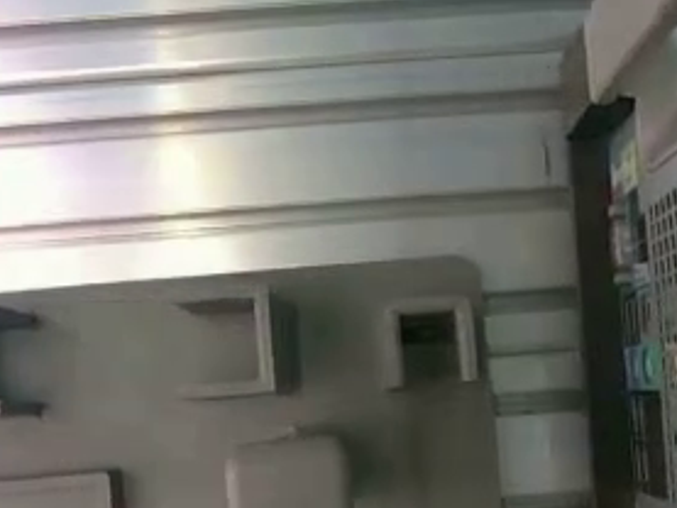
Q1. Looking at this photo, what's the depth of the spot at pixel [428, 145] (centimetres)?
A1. ~38.4 centimetres

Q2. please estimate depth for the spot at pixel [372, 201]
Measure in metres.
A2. ~0.381 metres

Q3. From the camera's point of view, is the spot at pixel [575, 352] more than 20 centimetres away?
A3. Yes

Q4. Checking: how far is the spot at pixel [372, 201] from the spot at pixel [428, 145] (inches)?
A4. ~1.2 inches

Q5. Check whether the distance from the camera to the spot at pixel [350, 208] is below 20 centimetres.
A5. No

